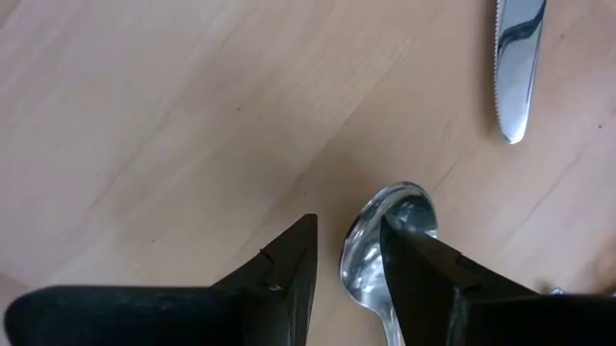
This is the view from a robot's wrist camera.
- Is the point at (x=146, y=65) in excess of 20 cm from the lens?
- Nope
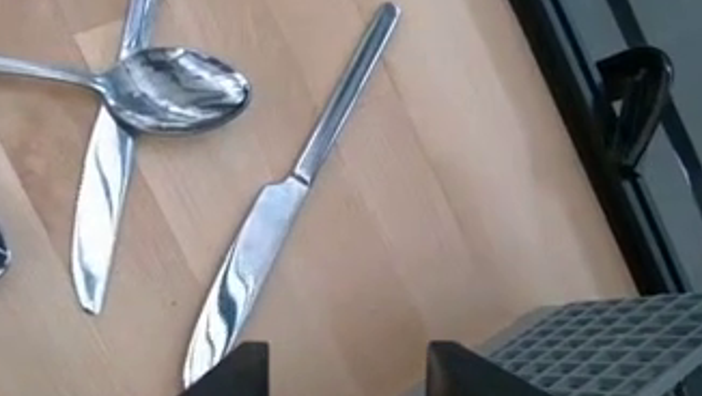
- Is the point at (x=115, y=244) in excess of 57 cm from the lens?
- Nope
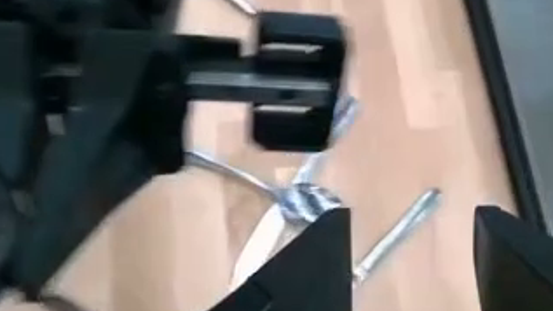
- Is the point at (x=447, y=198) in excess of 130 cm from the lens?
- Nope
